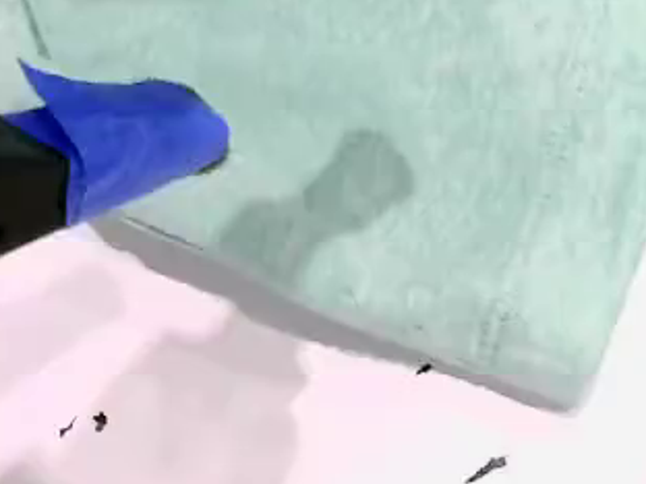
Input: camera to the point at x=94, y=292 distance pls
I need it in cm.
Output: approximately 17.5 cm
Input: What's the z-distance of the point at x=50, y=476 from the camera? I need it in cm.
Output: approximately 16.9 cm
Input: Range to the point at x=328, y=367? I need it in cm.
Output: approximately 16.0 cm
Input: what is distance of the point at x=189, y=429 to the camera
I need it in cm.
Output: approximately 16.4 cm
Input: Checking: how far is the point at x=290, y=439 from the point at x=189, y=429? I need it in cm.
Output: approximately 1.9 cm
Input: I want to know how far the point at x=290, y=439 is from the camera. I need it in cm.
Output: approximately 15.9 cm
